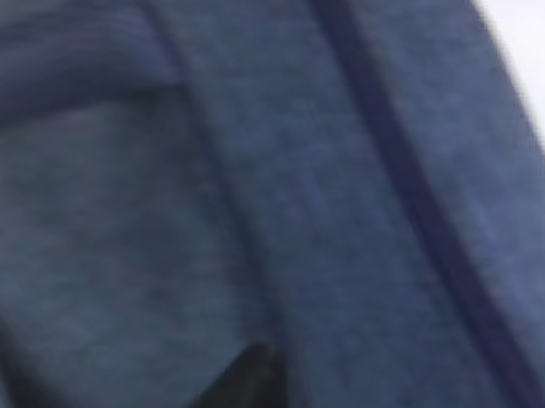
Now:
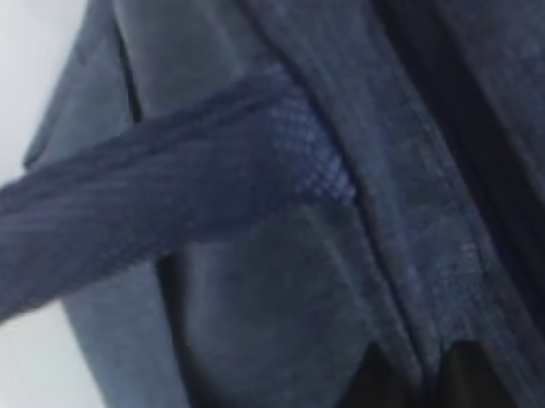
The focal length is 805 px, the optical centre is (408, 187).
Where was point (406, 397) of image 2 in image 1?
on the gripper
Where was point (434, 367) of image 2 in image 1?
on the gripper
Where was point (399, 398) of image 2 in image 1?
on the gripper
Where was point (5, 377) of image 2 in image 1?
out of view
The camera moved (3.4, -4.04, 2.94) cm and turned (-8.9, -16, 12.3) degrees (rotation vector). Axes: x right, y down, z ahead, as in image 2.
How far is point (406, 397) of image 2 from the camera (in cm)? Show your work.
Match in image 1: it moves with the camera, so can't triangulate
Depth by eye ≈ 9.9 cm
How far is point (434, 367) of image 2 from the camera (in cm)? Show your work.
Match in image 1: it moves with the camera, so can't triangulate
Depth by eye ≈ 10.6 cm
